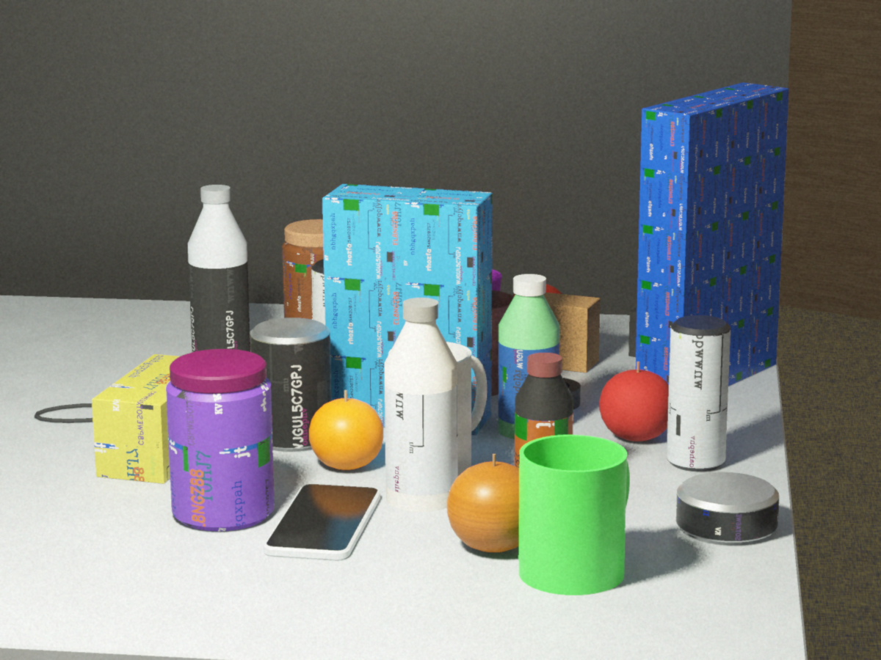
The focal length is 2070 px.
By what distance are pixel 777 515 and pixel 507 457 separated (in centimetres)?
28.6

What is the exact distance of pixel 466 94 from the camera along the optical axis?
2.428 meters

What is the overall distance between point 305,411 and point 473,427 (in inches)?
6.12

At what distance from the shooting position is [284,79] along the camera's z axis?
2450 millimetres

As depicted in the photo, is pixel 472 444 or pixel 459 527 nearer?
pixel 459 527

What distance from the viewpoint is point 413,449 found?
1.760 metres

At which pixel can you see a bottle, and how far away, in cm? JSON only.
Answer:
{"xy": [218, 276], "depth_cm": 211.1}

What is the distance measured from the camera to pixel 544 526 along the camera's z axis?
1.600 metres

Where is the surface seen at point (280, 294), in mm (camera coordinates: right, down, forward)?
(-196, -43, 2528)

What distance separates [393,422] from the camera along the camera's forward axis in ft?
5.786

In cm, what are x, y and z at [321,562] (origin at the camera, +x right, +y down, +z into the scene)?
(-9.6, 18.8, 167.2)

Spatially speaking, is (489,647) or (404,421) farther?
(404,421)

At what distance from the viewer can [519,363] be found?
1926mm

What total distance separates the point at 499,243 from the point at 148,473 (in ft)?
2.461

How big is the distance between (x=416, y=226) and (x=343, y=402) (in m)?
0.182

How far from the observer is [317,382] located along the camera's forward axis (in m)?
1.908

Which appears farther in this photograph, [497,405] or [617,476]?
[497,405]

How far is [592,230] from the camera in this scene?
245.6cm
